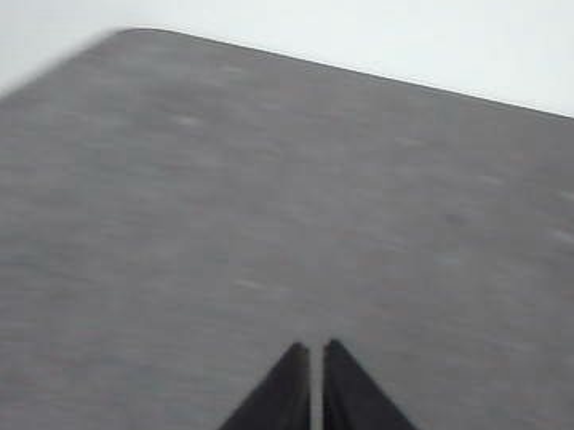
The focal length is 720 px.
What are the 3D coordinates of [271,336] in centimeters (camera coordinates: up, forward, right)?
(-5.8, 35.1, -0.8)

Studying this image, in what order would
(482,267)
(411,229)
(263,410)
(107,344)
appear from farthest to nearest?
(411,229)
(482,267)
(107,344)
(263,410)

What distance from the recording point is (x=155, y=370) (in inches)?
12.58

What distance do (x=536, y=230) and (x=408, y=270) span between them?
122mm

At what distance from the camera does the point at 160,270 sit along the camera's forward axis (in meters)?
0.38

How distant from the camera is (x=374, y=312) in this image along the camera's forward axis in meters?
0.38

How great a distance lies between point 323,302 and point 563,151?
34.7cm

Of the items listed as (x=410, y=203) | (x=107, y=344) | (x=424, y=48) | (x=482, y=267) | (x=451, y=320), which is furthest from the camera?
(x=424, y=48)

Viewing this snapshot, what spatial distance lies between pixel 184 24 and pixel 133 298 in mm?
443

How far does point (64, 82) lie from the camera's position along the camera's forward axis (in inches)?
22.76

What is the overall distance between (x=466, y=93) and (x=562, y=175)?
175 millimetres

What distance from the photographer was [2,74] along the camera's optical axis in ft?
2.60

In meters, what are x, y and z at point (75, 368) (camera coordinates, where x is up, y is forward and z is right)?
(-0.065, 0.314, -0.089)

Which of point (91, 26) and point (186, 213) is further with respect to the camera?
point (91, 26)

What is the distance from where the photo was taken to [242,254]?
0.41 m

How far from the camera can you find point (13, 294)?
1.144 feet

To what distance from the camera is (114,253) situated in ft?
1.28

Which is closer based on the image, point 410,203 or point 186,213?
point 186,213

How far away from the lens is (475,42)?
0.70m

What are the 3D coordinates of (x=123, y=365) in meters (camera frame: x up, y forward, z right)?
(-0.065, 0.320, -0.070)

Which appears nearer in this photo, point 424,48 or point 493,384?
point 493,384

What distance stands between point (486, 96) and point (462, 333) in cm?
40.4

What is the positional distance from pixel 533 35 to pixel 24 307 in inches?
21.21
